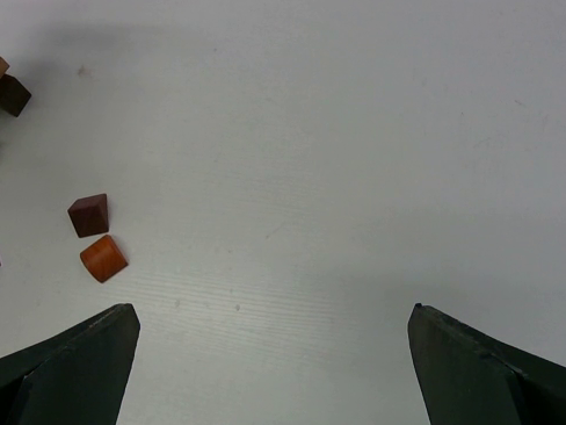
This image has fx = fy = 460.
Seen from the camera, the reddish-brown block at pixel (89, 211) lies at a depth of 40.8 cm.
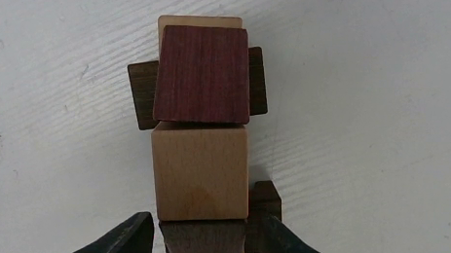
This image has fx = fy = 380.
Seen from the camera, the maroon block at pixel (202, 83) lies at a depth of 12.1 cm.
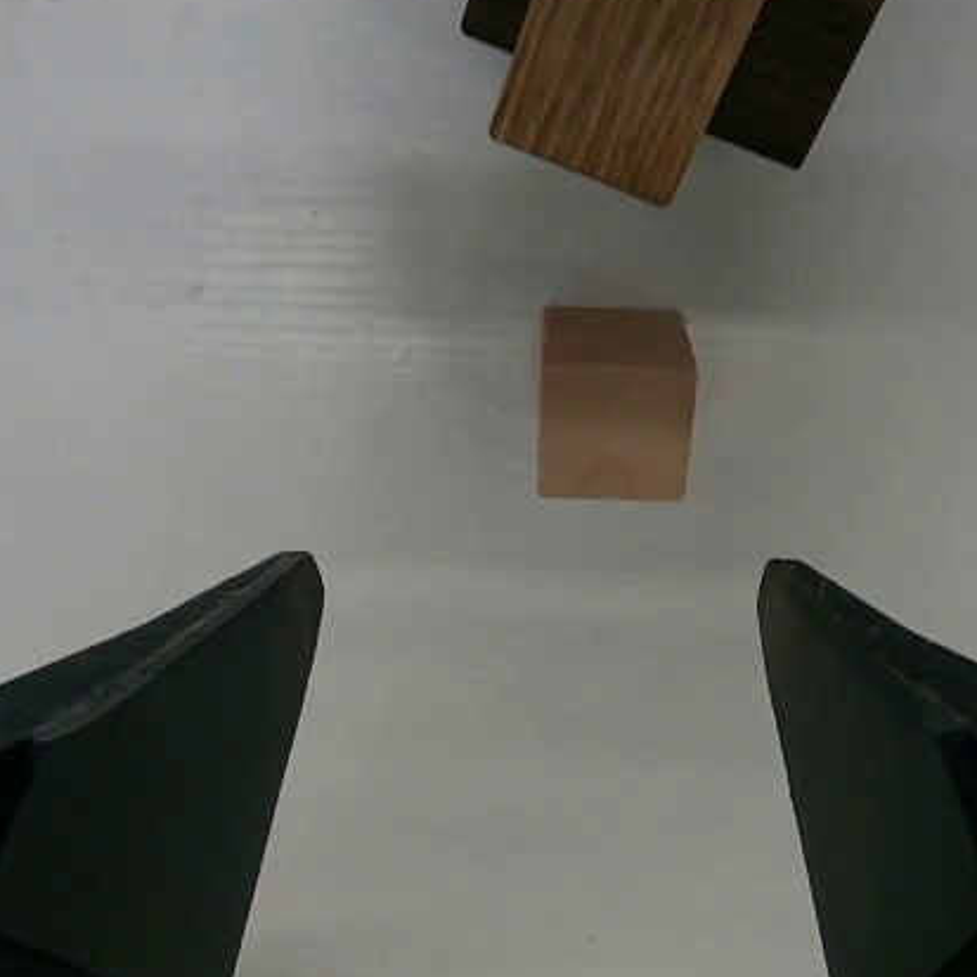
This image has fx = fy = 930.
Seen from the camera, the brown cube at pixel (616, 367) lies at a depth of 17.2 cm.
